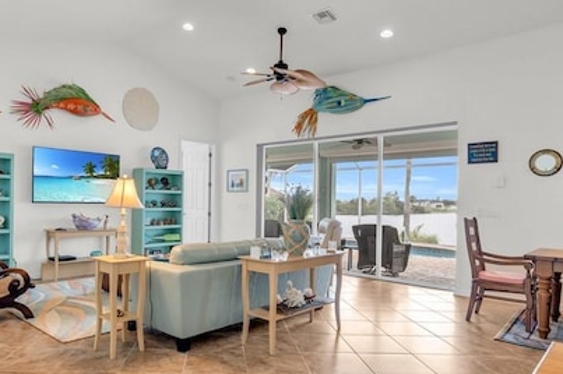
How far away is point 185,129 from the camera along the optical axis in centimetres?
748

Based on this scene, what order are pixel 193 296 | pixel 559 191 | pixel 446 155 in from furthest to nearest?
1. pixel 446 155
2. pixel 559 191
3. pixel 193 296

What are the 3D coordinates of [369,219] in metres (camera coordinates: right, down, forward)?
(1.30, 0.52, 6.58)

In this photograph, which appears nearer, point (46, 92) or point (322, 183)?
point (46, 92)

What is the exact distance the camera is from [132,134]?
6.64 m

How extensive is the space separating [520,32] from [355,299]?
3634mm

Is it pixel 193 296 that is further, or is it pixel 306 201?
pixel 306 201

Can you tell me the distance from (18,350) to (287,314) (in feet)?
7.04

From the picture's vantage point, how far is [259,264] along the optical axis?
10.6 ft

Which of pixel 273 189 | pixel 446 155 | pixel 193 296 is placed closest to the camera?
pixel 193 296

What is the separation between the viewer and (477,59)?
5.60m

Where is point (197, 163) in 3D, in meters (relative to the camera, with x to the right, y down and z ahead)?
(-1.68, -0.45, 7.98)

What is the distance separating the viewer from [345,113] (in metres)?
6.67

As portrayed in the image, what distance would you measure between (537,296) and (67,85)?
20.2 ft

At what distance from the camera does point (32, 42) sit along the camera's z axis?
545 cm

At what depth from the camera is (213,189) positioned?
26.4 ft

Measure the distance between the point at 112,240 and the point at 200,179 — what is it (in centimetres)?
228

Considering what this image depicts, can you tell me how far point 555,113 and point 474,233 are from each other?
5.82ft

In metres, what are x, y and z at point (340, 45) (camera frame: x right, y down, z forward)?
(0.74, -1.90, 5.83)

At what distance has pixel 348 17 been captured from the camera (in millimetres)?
5209

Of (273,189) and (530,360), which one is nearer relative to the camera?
(530,360)

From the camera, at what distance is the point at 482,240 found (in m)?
5.51

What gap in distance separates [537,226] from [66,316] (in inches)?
208
